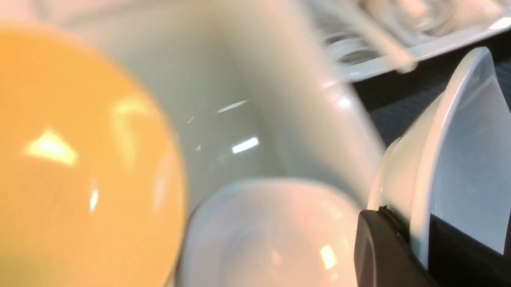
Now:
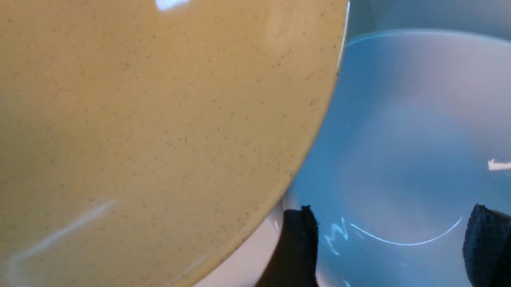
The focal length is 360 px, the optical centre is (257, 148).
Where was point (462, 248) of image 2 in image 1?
on the gripper
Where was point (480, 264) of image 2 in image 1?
on the gripper
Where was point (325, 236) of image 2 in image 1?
on the gripper
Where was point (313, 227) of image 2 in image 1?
on the gripper
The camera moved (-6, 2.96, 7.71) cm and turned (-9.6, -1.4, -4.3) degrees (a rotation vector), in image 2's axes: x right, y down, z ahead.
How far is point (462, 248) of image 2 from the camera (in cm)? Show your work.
Same point in image 1: it moves with the camera, so can't triangulate
Depth ≈ 10.8 cm
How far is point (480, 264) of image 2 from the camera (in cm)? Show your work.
Same point in image 1: it moves with the camera, so can't triangulate
Depth ≈ 10.0 cm
